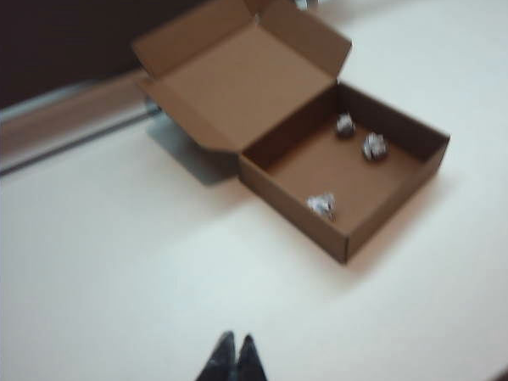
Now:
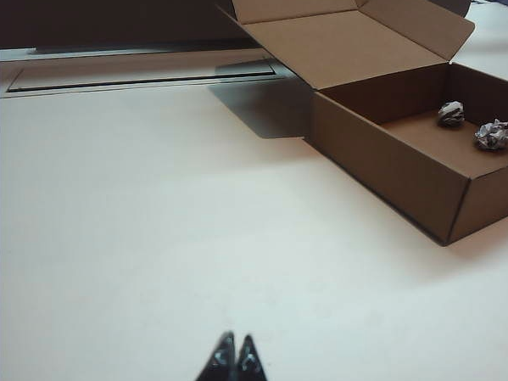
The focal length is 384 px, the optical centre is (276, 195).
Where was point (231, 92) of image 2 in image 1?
[168, 132]
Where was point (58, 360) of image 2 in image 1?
out of view
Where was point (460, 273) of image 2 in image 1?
[353, 285]
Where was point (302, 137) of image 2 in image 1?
[236, 176]
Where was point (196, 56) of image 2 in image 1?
[120, 86]
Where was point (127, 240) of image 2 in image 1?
[140, 317]
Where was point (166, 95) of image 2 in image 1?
[112, 152]
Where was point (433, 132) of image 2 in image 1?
[333, 148]
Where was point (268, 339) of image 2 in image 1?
hidden
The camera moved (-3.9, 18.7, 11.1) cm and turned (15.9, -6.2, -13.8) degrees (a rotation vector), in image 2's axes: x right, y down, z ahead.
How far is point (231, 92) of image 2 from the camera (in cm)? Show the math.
In image 1: (168, 132)
Lens distortion: small
Without the rotation = (168, 132) rotated by (-15.9, 6.2, 13.8) degrees = (218, 220)
Shift in y = 220 - 92 = 128 px
Pixels from centre = 220 - 195 = 25 px
Depth = (focal length * move down - pixels from centre * move ahead) / shift = (384 * 18.7 - 25 * 11.1) / 128 = (7180.8 - 277.5) / 128 = 6903.3 / 128 = 53.9 cm
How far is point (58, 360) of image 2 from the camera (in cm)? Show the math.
In image 1: out of view, so can't triangulate
Estimated depth: about 22.1 cm
